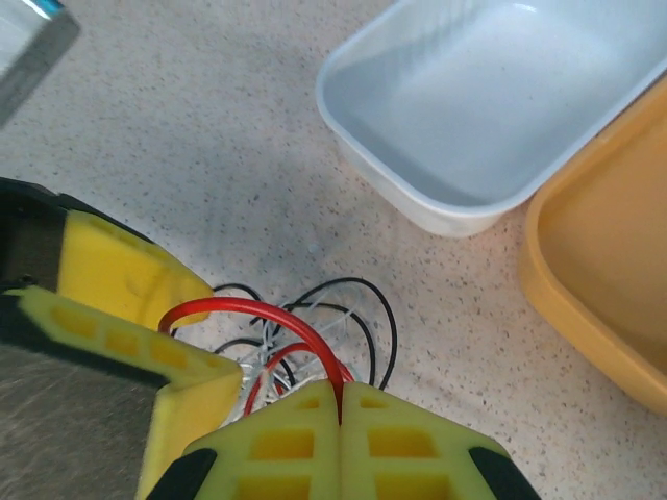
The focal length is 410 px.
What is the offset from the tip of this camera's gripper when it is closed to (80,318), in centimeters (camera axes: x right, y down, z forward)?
(-6.0, -2.0, 0.1)

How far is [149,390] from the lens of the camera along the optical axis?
87 mm

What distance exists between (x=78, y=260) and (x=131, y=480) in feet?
0.290

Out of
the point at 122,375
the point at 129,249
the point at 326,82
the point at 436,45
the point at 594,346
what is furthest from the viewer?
the point at 436,45

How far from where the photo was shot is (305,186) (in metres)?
0.319

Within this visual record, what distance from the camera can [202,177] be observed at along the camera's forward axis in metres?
0.333

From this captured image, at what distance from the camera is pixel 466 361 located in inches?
10.24

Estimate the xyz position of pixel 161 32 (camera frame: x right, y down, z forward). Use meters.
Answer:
(-0.172, -0.220, 0.400)

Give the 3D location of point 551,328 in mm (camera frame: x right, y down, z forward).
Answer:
(140, 48, 262)

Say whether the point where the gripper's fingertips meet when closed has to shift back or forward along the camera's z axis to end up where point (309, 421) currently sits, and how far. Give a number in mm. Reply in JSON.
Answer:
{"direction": "back", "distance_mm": 20}

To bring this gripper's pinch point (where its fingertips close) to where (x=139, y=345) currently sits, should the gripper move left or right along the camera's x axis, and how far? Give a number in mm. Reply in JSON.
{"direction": "left", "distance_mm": 49}

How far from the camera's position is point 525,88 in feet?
1.070

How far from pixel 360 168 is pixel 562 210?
0.141m

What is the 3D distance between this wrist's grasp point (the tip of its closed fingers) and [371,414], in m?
0.020

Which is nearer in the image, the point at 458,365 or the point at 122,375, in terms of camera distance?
the point at 122,375

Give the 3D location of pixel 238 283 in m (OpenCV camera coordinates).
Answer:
(-0.070, 0.021, 0.295)

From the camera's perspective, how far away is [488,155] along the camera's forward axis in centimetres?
30.8

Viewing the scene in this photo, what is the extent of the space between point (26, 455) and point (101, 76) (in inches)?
16.02

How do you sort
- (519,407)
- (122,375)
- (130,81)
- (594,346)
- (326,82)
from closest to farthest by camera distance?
1. (122,375)
2. (594,346)
3. (519,407)
4. (326,82)
5. (130,81)

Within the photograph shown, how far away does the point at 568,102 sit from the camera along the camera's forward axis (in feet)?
1.036

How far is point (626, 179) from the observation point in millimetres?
286

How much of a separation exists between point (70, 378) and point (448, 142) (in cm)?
29.8

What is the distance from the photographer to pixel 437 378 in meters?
0.258

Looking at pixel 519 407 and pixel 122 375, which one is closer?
pixel 122 375

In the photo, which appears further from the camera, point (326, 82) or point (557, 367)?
point (326, 82)

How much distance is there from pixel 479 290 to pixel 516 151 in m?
0.114

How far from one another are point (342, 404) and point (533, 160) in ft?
0.931
